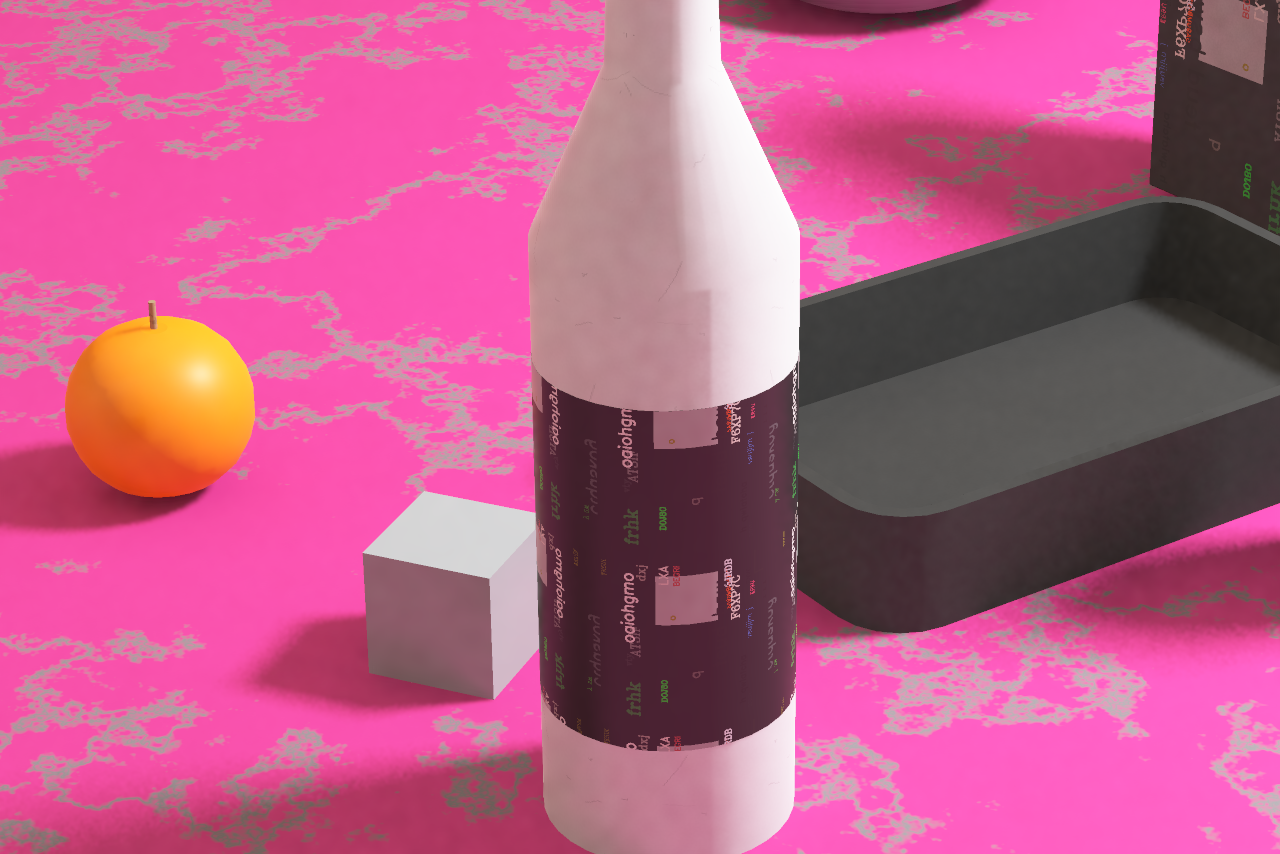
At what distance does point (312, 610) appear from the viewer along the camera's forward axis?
3.853 feet

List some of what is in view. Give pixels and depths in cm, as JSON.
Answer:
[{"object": "cube", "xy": [453, 595], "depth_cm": 111.1}]

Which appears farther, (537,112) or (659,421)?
(537,112)

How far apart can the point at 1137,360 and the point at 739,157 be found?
1.320ft

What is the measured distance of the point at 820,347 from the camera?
129.0 centimetres

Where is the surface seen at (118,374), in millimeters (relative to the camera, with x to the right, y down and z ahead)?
(-179, -18, 1212)

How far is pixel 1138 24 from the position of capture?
1648 mm

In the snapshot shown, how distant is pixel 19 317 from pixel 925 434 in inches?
14.27

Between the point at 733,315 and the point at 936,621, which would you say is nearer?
the point at 733,315

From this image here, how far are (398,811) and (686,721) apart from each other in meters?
0.105

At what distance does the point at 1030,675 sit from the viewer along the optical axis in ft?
3.715

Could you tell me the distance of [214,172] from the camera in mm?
1505

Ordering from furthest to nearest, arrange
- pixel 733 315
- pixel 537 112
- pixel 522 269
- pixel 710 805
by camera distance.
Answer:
pixel 537 112 → pixel 522 269 → pixel 710 805 → pixel 733 315

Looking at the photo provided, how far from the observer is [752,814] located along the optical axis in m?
1.041

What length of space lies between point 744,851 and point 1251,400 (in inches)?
10.86

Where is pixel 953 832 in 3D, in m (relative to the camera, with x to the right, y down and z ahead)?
(0.093, 0.121, 1.053)

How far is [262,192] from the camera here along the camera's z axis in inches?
58.46

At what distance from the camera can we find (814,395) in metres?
1.298
